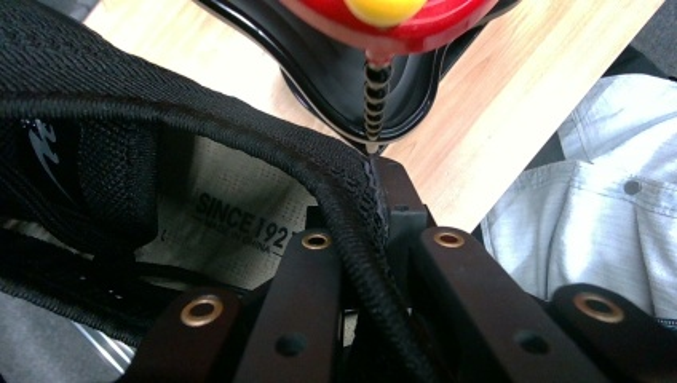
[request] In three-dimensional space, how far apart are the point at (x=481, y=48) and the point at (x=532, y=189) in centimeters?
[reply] About 20.4 cm
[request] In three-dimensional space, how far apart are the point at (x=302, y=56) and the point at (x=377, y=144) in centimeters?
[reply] About 11.0 cm
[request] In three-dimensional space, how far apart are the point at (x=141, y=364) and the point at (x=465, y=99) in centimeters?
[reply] About 45.7 cm
